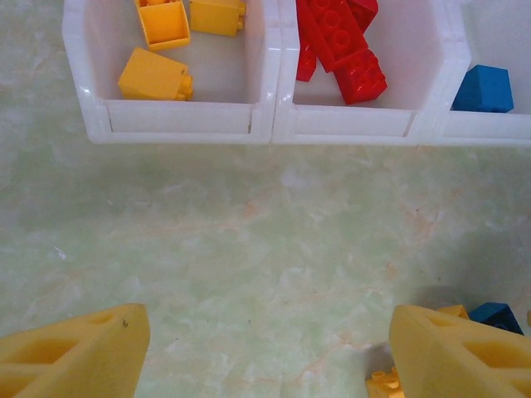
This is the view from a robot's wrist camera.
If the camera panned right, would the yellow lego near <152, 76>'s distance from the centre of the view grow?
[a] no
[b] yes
b
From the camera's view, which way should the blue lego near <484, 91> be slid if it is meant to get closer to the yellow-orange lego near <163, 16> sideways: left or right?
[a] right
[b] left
b
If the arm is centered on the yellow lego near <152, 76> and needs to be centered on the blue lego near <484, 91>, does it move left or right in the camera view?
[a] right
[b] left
a
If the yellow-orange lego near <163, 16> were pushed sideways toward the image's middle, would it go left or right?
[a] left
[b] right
b
